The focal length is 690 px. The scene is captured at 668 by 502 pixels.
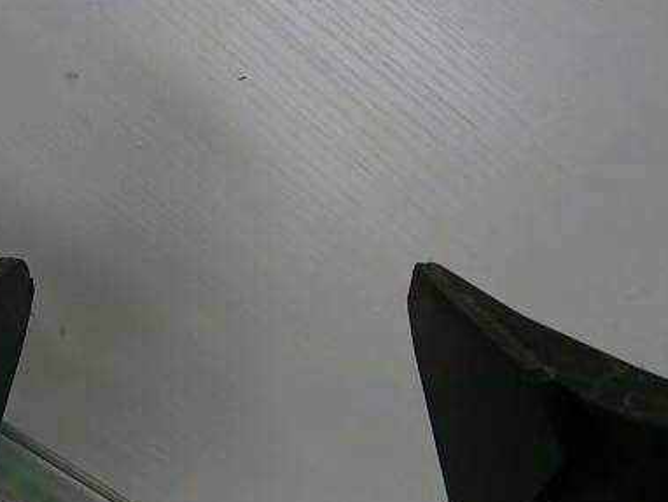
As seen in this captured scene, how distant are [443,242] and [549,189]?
0.052 m

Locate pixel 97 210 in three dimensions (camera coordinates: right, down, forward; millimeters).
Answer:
(-96, -16, 268)

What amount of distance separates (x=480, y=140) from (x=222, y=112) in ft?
0.359

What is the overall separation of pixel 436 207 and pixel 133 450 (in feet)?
0.546

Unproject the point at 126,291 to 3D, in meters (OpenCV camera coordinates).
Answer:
(-0.086, 0.017, 0.278)

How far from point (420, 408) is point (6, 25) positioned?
0.780ft

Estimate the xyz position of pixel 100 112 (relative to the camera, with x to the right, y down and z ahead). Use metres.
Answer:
(-0.092, -0.055, 0.260)

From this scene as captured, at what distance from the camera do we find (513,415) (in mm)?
98

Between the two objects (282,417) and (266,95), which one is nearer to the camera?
(266,95)

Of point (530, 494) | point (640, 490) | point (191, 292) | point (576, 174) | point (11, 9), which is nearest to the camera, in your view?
point (640, 490)

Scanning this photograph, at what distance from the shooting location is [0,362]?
0.130 meters

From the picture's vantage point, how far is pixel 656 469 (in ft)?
0.217

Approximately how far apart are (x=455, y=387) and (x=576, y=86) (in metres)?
0.218

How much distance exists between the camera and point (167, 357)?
0.288 m

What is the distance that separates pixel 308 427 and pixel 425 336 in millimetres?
180

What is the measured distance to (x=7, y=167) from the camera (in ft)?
0.840

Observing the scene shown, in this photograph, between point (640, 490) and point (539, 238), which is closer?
point (640, 490)

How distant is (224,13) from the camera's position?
0.861 feet

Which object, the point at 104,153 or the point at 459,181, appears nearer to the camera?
the point at 104,153

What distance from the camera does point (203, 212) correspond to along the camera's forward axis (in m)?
0.278

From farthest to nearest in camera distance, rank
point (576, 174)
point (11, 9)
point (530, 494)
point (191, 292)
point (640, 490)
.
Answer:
point (576, 174) → point (191, 292) → point (11, 9) → point (530, 494) → point (640, 490)

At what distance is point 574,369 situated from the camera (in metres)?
0.092

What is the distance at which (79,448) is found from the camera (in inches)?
11.38
